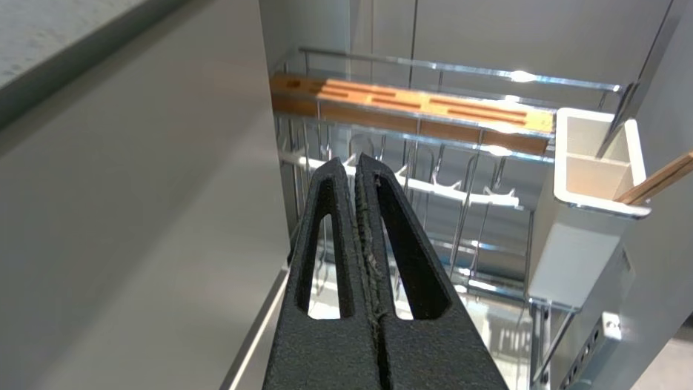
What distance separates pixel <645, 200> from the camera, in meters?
0.463 m

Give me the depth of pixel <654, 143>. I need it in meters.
0.599 m

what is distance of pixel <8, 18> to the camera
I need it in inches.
6.1 in

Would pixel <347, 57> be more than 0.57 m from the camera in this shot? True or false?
true

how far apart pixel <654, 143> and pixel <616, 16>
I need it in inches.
7.5 in

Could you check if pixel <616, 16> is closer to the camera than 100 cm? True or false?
true

